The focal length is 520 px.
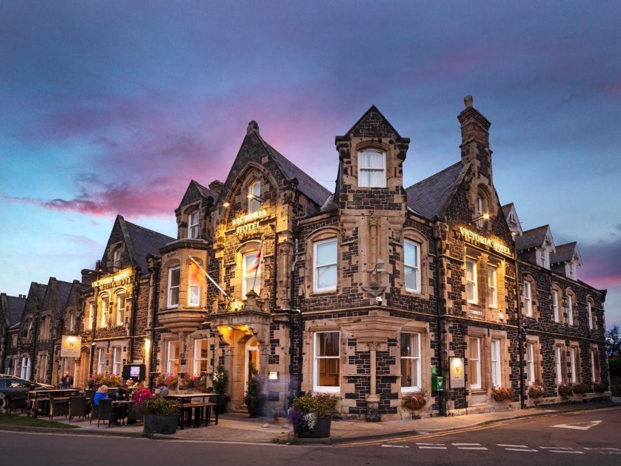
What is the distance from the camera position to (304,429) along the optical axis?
14234 mm

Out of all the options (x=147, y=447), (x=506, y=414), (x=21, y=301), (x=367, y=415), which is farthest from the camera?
(x=21, y=301)

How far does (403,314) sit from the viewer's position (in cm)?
1964

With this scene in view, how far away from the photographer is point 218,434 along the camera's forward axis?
15566 millimetres

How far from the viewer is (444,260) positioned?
2169 cm

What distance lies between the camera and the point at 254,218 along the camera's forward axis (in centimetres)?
2359

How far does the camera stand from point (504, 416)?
20.8 m

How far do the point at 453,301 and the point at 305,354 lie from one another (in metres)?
6.73

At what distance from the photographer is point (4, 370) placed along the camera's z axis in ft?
156

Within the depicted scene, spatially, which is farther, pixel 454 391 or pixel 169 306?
pixel 169 306

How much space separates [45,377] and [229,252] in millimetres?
24542

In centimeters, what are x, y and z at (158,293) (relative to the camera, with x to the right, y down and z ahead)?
(-846, 338, 2925)

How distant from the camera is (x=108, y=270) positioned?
34.2m

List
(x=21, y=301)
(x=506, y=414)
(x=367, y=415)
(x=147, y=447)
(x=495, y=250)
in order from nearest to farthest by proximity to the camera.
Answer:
(x=147, y=447) < (x=367, y=415) < (x=506, y=414) < (x=495, y=250) < (x=21, y=301)

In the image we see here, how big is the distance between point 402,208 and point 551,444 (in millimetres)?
9446

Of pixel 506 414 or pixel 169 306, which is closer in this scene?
pixel 506 414

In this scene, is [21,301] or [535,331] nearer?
[535,331]

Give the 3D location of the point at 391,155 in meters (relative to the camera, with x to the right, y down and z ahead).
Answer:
(3.22, -3.05, 20.54)

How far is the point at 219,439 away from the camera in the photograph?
14765 millimetres

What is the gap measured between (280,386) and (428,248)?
8.13 m

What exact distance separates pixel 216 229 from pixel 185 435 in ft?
39.4

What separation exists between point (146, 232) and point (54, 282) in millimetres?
11304

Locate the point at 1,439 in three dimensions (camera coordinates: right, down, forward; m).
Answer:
(-8.55, 5.72, 14.64)
